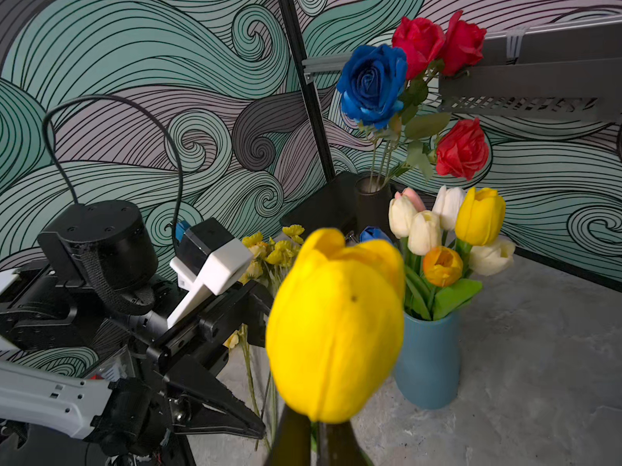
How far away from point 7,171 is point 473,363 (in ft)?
2.848

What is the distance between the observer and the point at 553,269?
536 mm

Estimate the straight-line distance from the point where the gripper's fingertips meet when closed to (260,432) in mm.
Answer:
140

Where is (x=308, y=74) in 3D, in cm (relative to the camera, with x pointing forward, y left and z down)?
(75.7, 0.9, -42.9)

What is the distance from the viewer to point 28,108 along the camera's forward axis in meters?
0.447

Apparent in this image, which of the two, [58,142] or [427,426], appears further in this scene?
[58,142]

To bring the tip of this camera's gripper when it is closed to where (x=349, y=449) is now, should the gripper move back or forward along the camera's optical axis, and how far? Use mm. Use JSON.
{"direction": "back", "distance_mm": 35}

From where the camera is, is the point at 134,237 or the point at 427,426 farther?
the point at 427,426

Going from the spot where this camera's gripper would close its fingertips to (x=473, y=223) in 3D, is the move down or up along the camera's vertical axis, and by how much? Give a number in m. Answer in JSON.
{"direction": "up", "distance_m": 0.057}

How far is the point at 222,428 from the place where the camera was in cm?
20.2

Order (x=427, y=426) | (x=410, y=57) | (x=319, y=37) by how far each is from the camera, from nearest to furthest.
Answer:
(x=410, y=57)
(x=427, y=426)
(x=319, y=37)

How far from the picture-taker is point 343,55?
639mm

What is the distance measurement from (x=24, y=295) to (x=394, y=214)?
1.153 feet

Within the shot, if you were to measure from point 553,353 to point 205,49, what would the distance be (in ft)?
2.865

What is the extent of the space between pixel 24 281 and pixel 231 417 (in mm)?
222

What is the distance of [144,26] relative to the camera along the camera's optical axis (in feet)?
1.669

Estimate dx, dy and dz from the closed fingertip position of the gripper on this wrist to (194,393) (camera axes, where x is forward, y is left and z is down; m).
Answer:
(0.096, 0.086, 0.059)

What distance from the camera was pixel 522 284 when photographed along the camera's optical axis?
53.3cm

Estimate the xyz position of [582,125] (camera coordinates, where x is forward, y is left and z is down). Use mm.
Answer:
(426, -443, -164)

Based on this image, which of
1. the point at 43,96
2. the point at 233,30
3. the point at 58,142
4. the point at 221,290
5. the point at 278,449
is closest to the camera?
the point at 278,449

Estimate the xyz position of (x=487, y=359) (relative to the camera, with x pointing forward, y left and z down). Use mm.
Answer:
(454, -304, 203)

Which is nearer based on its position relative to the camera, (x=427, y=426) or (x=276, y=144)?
(x=427, y=426)

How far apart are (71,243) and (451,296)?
1.091 feet

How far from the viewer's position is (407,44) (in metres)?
0.287

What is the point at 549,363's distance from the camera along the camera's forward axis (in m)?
0.427

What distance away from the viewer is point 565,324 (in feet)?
1.508

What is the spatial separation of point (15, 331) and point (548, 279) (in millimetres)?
792
